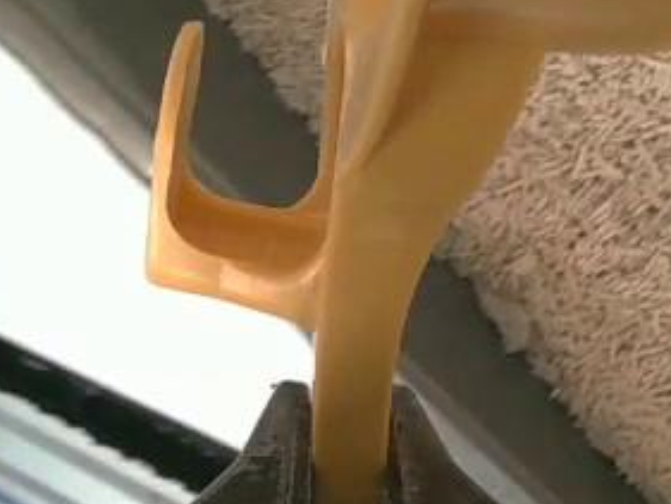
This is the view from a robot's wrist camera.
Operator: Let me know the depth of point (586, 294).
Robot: Around 23.6cm.
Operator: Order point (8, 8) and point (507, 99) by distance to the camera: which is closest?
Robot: Point (507, 99) is nearer.
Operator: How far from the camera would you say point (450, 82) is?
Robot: About 8.6cm from the camera.
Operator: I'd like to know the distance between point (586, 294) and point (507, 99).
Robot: Around 15.9cm, point to point.
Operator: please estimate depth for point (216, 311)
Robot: 32.9cm, roughly.
